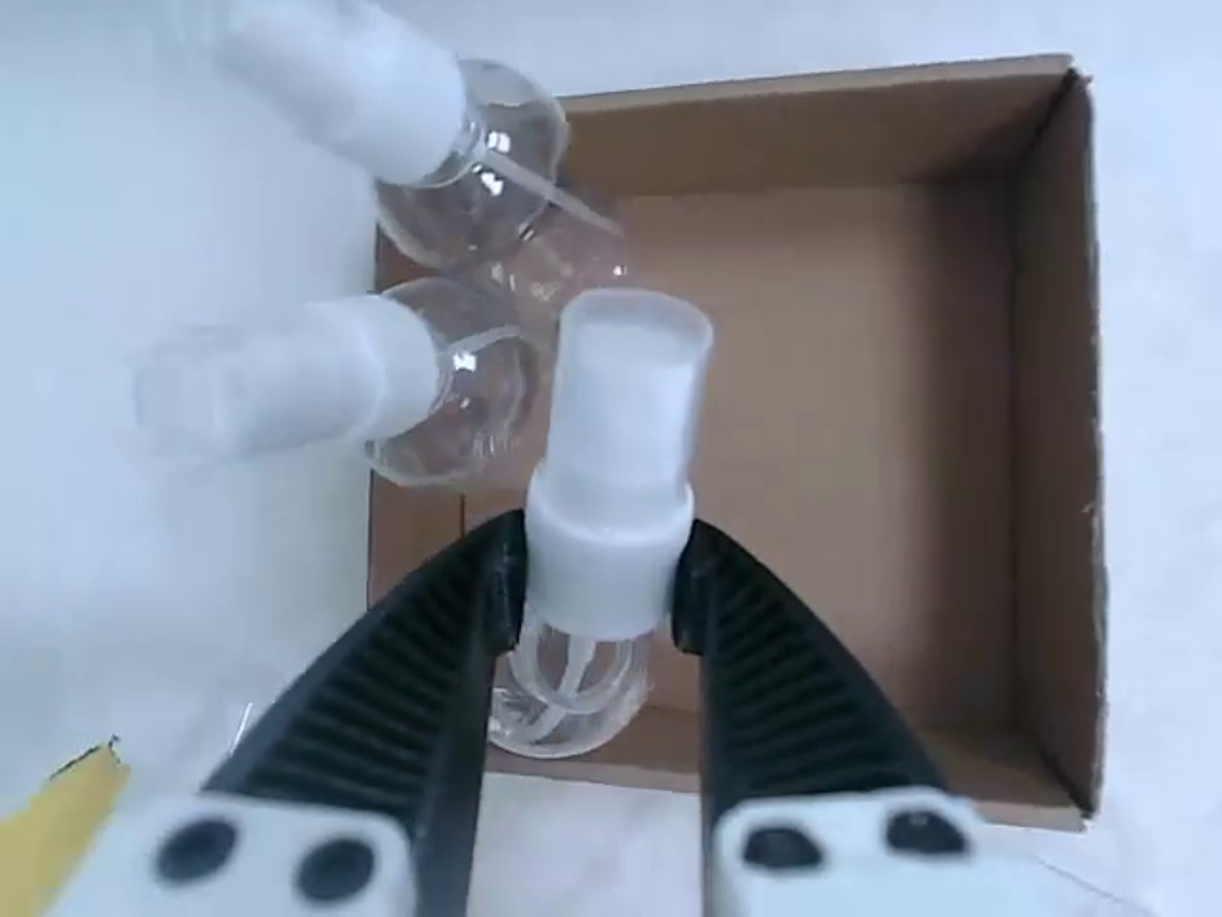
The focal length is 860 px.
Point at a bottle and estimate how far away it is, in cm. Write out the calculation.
Position in the image: (608, 495)
Edges: (525, 513), (685, 540)
Apparent span = sqrt((685 - 525)^2 + (540 - 513)^2) = 162 px
True span: about 2.6 cm
Distance = focal length * true span / apparent span = 860 * 2.6 / 162 = 13.8 cm
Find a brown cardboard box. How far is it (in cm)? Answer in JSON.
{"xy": [881, 230], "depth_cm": 23.5}
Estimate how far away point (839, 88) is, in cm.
17.7
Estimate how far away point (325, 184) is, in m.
0.273
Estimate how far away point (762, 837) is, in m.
0.076
